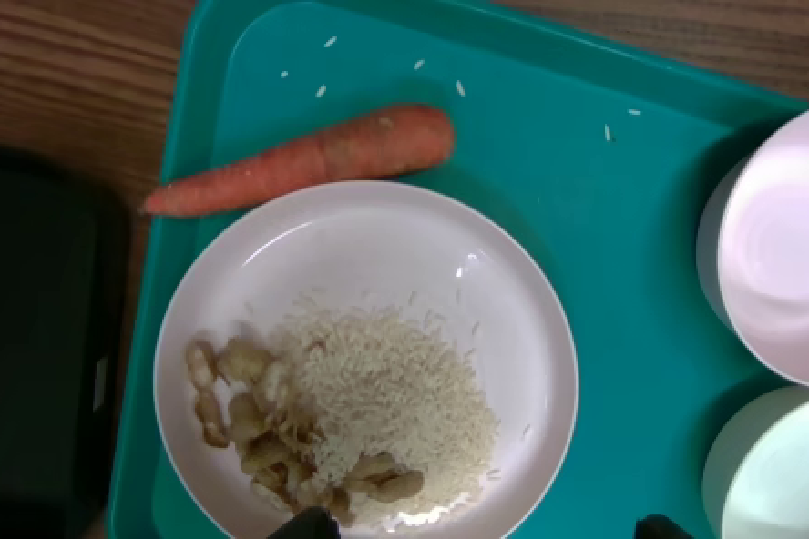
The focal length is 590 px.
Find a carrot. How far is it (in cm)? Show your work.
Position in the image: (396, 142)
Opposite edges: (145, 202), (451, 126)
Apparent size = sqrt((451 - 145)**2 + (202 - 126)**2) = 315 px
Physical size ~ 12.6 cm
Distance from the camera = focal length * physical size / apparent size = 590 * 12.6 / 315 = 23.6 cm
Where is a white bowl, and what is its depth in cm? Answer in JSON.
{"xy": [359, 244], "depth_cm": 26.3}
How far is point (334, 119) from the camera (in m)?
0.259
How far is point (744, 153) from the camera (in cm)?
28.0
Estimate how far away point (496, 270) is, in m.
0.266
